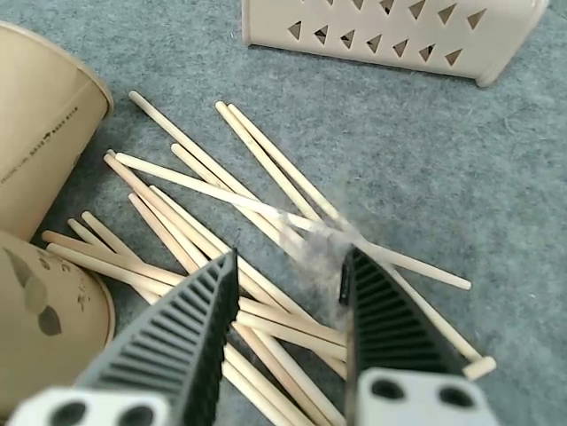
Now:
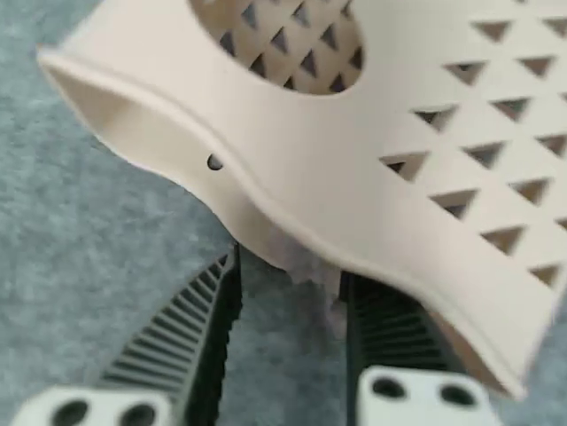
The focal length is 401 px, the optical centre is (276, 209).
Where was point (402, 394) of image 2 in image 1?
on the gripper
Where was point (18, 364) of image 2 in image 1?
[337, 157]
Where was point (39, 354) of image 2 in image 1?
[351, 154]
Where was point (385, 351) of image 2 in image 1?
on the gripper
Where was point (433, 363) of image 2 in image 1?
on the gripper
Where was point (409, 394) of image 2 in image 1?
on the gripper
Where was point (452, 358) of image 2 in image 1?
on the gripper
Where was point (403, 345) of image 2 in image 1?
on the gripper
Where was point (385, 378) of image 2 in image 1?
on the gripper
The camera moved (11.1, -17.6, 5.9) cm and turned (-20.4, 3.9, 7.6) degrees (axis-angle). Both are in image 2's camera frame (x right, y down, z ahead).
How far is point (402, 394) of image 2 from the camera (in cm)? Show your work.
In image 1: it moves with the camera, so can't triangulate
Depth ≈ 7.5 cm
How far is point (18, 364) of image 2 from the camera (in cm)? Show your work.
In image 1: (337, 157)
Lens distortion: small
With the camera's turn undone = (337, 157) rotated by (20.4, -3.9, -7.6) degrees = (296, -8)
Parallax in y = -8 - 364 = -372 px
Pixels from centre = -8 - 209 = -217 px
Depth = (focal length × move down - pixels from centre × move ahead) / parallax = (401 × (-17.6) - (-217) × 5.9) / (-372) = (-7057.6 - (-1280.3)) / (-372) = -5777.3 / (-372) = 15.5 cm
